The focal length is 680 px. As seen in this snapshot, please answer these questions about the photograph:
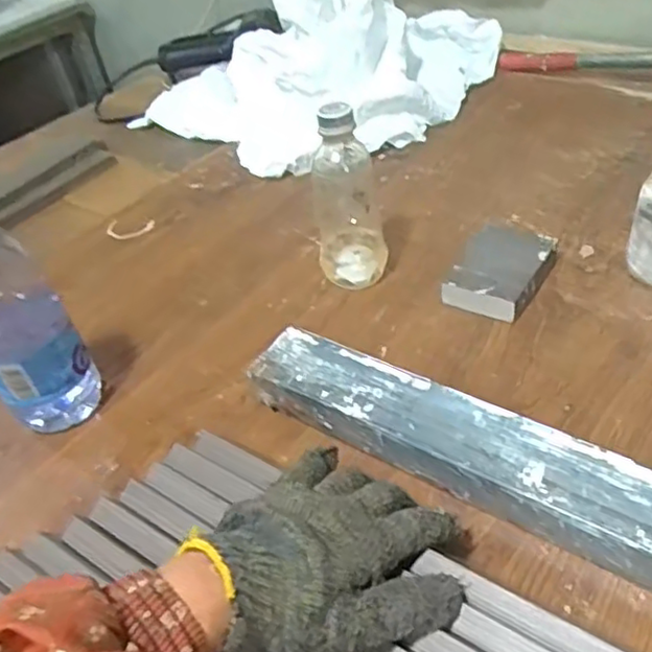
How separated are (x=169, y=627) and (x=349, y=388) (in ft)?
0.787

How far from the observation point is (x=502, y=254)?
606mm

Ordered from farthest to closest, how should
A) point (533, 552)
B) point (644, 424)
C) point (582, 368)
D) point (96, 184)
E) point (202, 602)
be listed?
point (96, 184) → point (582, 368) → point (644, 424) → point (533, 552) → point (202, 602)

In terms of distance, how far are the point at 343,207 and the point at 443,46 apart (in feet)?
1.689

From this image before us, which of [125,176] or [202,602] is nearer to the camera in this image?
[202,602]

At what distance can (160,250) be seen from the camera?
0.745m

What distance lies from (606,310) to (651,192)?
0.103 m

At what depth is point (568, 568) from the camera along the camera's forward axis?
0.406 metres

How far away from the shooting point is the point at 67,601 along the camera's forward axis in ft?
0.889

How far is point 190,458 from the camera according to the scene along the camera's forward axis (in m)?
0.462

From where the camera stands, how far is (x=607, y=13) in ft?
3.339

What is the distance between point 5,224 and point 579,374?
0.630 meters

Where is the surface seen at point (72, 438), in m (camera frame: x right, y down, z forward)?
(-0.200, 0.089, 0.554)

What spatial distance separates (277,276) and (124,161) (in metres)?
0.378

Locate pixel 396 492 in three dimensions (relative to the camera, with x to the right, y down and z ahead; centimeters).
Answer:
(4.2, 9.8, 40.0)

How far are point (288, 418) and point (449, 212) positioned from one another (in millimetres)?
308

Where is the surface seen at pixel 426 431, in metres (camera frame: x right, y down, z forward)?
(0.068, 0.071, 0.457)

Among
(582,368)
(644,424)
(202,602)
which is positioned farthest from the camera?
(582,368)

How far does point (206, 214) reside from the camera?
79.1 cm

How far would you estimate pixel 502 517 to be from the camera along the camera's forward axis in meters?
0.440

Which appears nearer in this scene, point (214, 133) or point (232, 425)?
point (232, 425)

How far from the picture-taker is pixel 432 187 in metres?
0.761

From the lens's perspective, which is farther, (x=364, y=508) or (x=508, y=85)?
(x=508, y=85)
